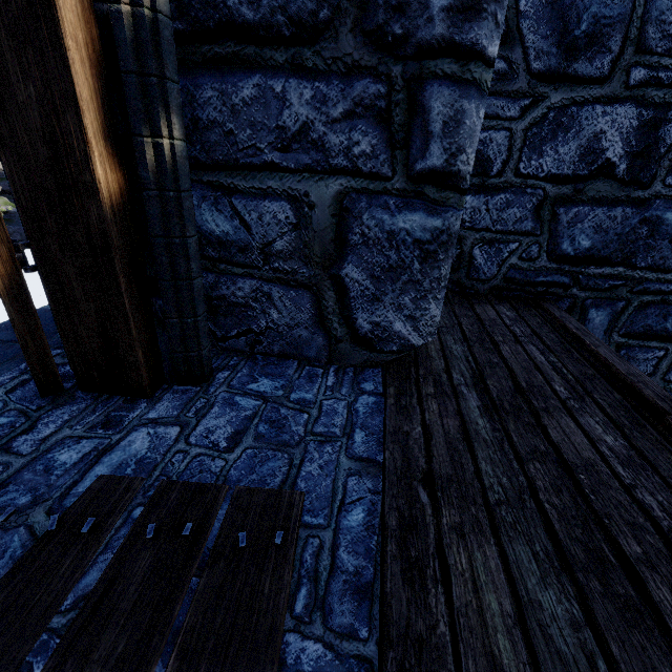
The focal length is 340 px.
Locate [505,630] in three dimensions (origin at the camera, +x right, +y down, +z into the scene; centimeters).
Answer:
(44, 76, 87)

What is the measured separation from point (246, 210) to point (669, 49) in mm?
3207

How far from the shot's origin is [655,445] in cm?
153

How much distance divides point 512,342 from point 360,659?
210 centimetres

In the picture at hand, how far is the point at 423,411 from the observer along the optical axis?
65.6 inches

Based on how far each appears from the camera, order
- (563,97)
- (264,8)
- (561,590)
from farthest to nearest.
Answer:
(563,97)
(264,8)
(561,590)

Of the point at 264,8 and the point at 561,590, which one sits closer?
the point at 561,590

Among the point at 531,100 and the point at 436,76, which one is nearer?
the point at 436,76

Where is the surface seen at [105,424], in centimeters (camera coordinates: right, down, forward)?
(-99, 38, 144)

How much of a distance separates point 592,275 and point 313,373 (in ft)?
9.35

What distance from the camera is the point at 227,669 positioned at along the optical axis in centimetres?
77

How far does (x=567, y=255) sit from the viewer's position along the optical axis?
304 cm

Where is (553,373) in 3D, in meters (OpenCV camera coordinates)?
(1.32, 0.23, 2.04)

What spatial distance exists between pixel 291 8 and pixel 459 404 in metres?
1.87

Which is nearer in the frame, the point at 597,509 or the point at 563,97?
the point at 597,509

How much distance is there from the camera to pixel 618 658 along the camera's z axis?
83 cm

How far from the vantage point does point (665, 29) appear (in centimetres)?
233

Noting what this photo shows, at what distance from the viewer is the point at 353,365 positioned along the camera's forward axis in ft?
6.55

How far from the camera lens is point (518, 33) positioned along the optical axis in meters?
2.45

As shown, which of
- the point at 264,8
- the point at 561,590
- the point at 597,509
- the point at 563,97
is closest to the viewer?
the point at 561,590

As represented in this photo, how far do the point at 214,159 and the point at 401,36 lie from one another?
938 mm

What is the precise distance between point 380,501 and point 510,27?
10.8 feet

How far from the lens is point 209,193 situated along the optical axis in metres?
1.67
